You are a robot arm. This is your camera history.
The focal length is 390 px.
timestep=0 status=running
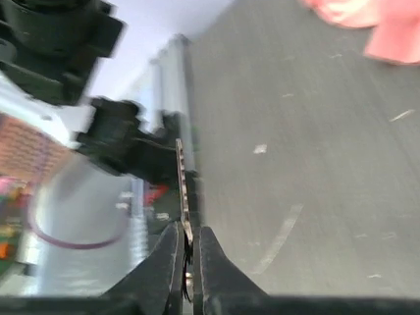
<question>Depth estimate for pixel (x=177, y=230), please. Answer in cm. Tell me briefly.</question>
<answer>Estimated at 13.1 cm.</answer>
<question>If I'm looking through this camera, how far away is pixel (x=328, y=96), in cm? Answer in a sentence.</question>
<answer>The camera is 40.5 cm from pixel (x=328, y=96).</answer>
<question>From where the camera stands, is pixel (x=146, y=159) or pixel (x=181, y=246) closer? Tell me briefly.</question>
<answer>Should be pixel (x=181, y=246).</answer>
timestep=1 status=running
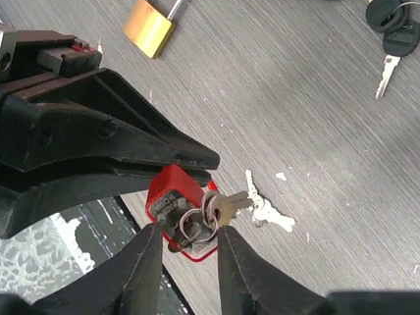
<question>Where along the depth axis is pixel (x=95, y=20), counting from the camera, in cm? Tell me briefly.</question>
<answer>Roughly 48.9 cm from the viewpoint.</answer>
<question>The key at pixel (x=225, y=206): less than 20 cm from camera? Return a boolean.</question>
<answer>true</answer>
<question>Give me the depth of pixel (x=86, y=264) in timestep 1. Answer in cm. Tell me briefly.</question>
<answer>Maybe 53.8 cm.</answer>
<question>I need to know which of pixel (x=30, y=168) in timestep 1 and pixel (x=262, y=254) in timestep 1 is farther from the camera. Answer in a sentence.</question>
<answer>Pixel (x=262, y=254) in timestep 1 is farther.</answer>
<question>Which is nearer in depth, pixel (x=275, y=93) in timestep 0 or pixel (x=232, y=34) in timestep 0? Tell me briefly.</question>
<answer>Pixel (x=275, y=93) in timestep 0, I think.</answer>
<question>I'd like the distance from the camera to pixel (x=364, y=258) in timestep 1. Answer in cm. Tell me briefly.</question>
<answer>35.3 cm or so.</answer>
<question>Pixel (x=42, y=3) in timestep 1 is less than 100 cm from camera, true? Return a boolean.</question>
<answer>true</answer>
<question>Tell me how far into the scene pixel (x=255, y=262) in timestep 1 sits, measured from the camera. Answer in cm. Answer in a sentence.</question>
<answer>I'd say 10.0 cm.</answer>
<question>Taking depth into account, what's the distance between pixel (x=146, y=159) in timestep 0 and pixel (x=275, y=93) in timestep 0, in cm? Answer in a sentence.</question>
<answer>I'd say 18.6 cm.</answer>
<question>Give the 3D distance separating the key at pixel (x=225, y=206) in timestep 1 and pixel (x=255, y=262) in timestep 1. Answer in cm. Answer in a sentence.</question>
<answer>I get 5.3 cm.</answer>
